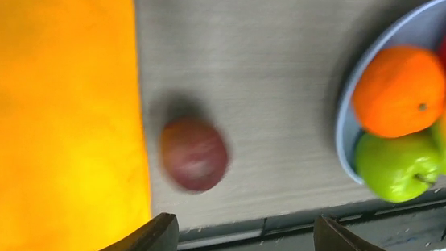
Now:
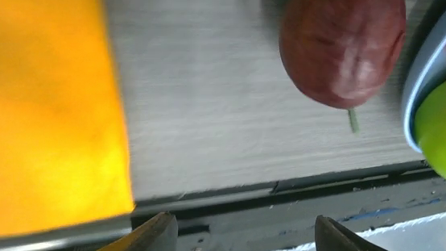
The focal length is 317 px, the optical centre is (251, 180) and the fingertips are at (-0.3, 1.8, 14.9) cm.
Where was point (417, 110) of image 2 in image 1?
[354, 154]
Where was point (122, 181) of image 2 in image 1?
[145, 213]
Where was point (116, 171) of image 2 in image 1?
[141, 205]
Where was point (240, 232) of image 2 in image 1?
out of view
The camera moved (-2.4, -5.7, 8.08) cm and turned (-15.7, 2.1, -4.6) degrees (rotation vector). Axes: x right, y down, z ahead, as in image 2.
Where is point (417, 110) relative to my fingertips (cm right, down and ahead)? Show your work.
Match in image 1: (354, 154)
Lens distortion: small
With the camera's turn undone = (354, 154) rotated by (15.7, -2.1, 4.6) degrees = (352, 72)
Parallax in x = 352 − 417 = -65 px
Pixels from centre = 352 − 251 = 101 px
Depth = (focal length × move right − pixels from centre × move ahead) / parallax = (317 × (-2.4) − 101 × 8.08) / (-65) = (-760.8 − 816.08) / (-65) = -1576.88 / (-65) = 24.3 cm
Right of the camera = (x − centre x) × depth / focal length = (417 − 251) × 24.3 / 317 = 12.7 cm
Down from the camera = (y − centre y) × depth / focal length = (110 − 180) × 24.3 / 317 = -5.4 cm
Offset = (right, down, depth) − fingertips = (12.7, -5.4, 24.3) − (-0.3, 1.8, 14.9) = (13.0, -7.2, 9.4) cm
Between the fingers? no
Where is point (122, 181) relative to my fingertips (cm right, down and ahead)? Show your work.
Match in image 1: (145, 213)
Lens distortion: small
With the camera's turn undone = (145, 213) rotated by (15.7, -2.1, 4.6) degrees = (132, 116)
Parallax in y = 116 − 181 = -65 px
Pixels from centre = 116 − 180 = -64 px
Depth = (focal length × move down − pixels from centre × move ahead) / parallax = (317 × (-5.7) − (-64) × 8.08) / (-65) = (-1806.9 − (-517.12)) / (-65) = -1289.78 / (-65) = 19.8 cm
Right of the camera = (x − centre x) × depth / focal length = (122 − 251) × 19.8 / 317 = -8.1 cm
Down from the camera = (y − centre y) × depth / focal length = (181 − 180) × 19.8 / 317 = 0.1 cm
Offset = (right, down, depth) − fingertips = (-8.1, 0.1, 19.8) − (-0.3, 1.8, 14.9) = (-7.8, -1.7, 4.9) cm
Between the fingers? no
